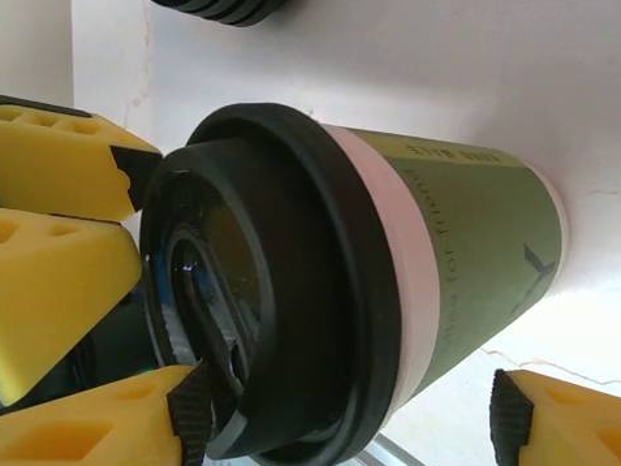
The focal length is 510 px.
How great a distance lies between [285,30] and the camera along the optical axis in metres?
0.28

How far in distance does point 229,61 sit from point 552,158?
223 millimetres

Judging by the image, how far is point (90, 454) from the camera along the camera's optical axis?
0.07 m

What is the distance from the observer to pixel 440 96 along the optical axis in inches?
8.27

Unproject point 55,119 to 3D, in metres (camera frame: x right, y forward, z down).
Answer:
(-0.083, 0.170, -0.037)

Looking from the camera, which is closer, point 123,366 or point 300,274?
point 300,274

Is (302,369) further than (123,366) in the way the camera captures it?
No

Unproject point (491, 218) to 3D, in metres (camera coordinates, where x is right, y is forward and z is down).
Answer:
(0.046, 0.128, -0.004)

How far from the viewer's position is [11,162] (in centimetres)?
16.2

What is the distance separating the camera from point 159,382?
0.09m

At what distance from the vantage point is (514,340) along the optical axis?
199mm

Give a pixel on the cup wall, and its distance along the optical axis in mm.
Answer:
(477, 236), 120 mm

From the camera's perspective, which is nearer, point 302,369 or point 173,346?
point 302,369

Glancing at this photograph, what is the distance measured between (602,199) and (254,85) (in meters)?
0.21

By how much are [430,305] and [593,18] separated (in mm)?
124

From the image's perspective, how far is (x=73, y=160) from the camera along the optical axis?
0.534 feet

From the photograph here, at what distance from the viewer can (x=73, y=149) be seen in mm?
161

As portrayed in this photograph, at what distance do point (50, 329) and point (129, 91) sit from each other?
0.39 metres
